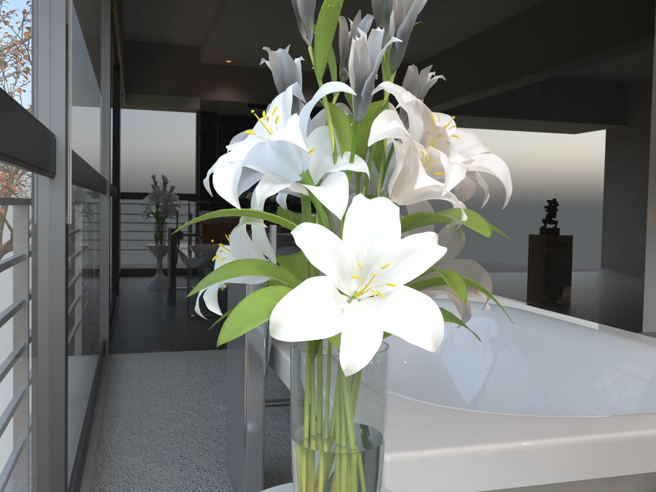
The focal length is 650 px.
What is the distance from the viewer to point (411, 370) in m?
2.98

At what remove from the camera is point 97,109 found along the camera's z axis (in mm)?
3994

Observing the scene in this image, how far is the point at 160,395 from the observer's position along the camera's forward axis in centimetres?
316

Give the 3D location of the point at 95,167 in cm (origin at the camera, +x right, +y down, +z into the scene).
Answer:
(-139, -47, 380)

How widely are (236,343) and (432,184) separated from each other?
1.45m

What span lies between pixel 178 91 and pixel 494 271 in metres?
2.55

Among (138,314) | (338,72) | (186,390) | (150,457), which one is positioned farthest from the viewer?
(338,72)

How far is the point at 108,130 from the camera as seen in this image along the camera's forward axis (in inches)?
151

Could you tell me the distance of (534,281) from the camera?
4834 mm

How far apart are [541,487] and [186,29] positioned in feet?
11.2

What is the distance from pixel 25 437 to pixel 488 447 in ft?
4.12

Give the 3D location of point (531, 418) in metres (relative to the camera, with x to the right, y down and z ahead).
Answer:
(0.42, 0.36, 1.36)

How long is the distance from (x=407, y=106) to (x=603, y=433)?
0.82 meters

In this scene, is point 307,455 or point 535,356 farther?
point 535,356

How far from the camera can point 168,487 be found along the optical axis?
2.14m

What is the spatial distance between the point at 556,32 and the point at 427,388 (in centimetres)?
313

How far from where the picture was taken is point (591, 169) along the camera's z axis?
194 inches

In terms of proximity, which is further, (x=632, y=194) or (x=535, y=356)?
(x=632, y=194)

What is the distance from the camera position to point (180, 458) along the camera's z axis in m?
2.38

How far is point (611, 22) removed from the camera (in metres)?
4.89

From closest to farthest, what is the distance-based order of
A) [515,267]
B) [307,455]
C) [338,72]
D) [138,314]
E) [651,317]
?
[307,455] < [138,314] < [338,72] < [515,267] < [651,317]

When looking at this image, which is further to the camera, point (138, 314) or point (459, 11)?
point (459, 11)

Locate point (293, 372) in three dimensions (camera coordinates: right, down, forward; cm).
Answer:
(-5, 18, 90)
